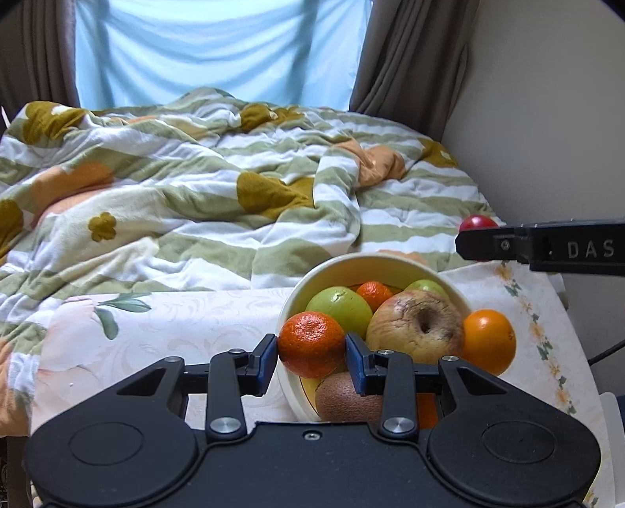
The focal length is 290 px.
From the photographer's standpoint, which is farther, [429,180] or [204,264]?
[429,180]

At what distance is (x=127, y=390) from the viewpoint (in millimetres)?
72

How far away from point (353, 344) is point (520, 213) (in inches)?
39.24

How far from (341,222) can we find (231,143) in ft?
1.58

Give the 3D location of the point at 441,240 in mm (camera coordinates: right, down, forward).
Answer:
(276, -33, 590)

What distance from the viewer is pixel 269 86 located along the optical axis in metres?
1.16

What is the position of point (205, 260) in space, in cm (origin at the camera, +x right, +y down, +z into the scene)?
(-18.4, 1.0, 48.4)

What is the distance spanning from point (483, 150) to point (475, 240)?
3.621 feet

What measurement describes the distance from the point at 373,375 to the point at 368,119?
1.14m

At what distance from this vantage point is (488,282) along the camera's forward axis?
1.103 feet

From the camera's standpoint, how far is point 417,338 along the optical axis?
0.534ft

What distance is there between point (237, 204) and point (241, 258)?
130 mm

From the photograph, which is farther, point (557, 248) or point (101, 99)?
point (101, 99)

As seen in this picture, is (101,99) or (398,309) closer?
(398,309)

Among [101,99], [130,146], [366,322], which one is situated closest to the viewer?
[366,322]

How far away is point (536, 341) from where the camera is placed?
27.5 centimetres

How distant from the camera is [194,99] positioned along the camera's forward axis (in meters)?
0.90

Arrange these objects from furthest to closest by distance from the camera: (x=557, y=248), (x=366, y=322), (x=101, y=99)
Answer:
1. (x=101, y=99)
2. (x=366, y=322)
3. (x=557, y=248)

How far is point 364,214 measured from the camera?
0.68 meters

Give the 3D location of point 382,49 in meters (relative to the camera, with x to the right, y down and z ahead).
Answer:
(0.291, -0.864, 0.987)

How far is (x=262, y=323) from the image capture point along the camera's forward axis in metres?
0.24

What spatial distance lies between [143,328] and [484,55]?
1.34 metres

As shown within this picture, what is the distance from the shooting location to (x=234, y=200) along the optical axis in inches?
22.63
